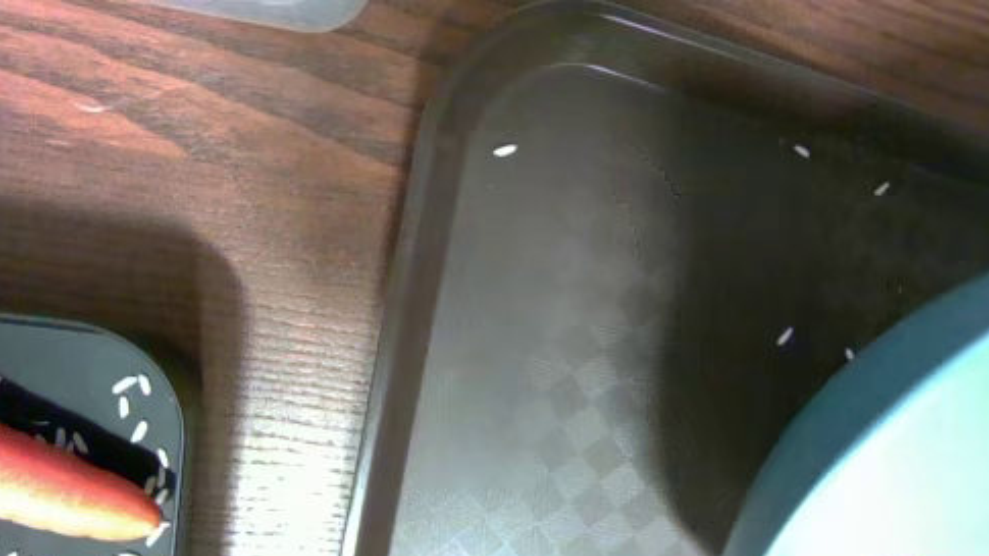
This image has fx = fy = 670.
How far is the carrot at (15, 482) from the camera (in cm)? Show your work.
Actual size ≈ 2.1 cm
Edges: (1, 518), (33, 441)
Size in the image = √((33 − 1)² + (518 − 441)²) = 83 px
Distance from the camera = focal length × actual size ÷ size in the image = 670 × 2.1 ÷ 83 = 17.0 cm
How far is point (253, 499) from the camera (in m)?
0.205
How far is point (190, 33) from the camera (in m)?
0.179
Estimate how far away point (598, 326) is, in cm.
21.6
